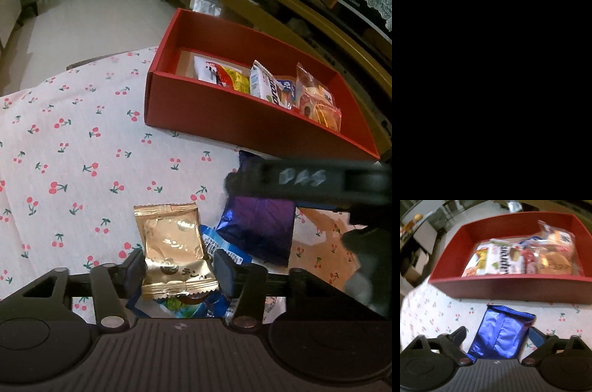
Question: Can you measure the point at (x=302, y=133) to the gold packet seen at (x=174, y=246)? Report lengths in millimetres. Leave out the unit.
Answer: 167

Question: In this picture, how far from the camera is the gold packet seen at (x=174, y=246)? Report lengths in millimetres. Leave out the unit.
Answer: 153

Question: How far does the point at (x=130, y=346) lie from the point of view of this shot? Report lengths in millimetres. Leave out the unit.
Answer: 48

Question: How far into the scene is the point at (x=73, y=75), counting from the camera? Report lengths in millimetres. Leave out the unit.
Answer: 224

Question: The point at (x=153, y=66) — depth? Report lengths in millimetres. Leave out the unit.
Answer: 164

Question: Distance of the point at (x=199, y=192) relative to the point at (x=130, y=346)? Report lengths in millimetres. Leave out the unit.
Answer: 165

Question: camera to the point at (x=302, y=133) longer than camera to the point at (x=84, y=51)? Write 1 for yes and 0 for no.
Answer: 0

Question: distance camera the point at (x=185, y=54)
Report lengths in millimetres. Leave out the unit.
Answer: 292

